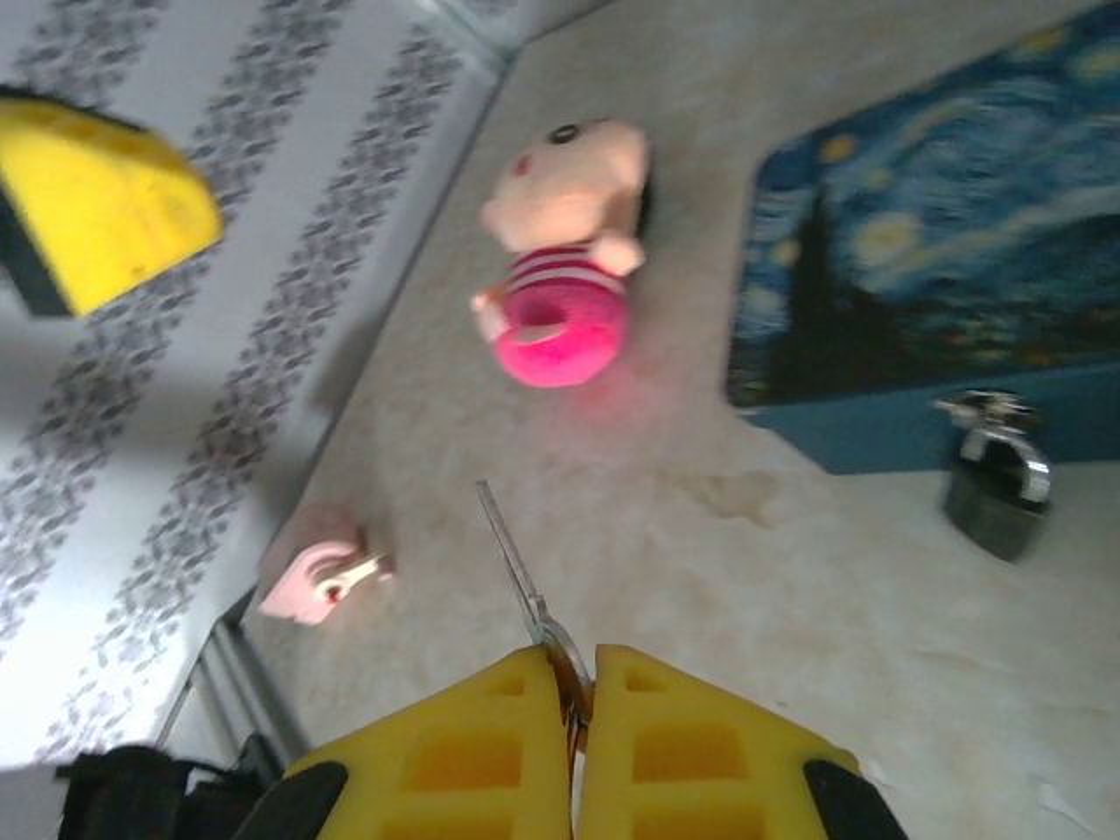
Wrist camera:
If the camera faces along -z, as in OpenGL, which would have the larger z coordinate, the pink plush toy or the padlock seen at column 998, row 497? the padlock
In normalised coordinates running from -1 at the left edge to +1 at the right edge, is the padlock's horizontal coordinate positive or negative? positive
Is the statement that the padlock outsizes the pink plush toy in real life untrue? yes
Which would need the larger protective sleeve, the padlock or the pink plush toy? the pink plush toy
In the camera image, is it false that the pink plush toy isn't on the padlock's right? no
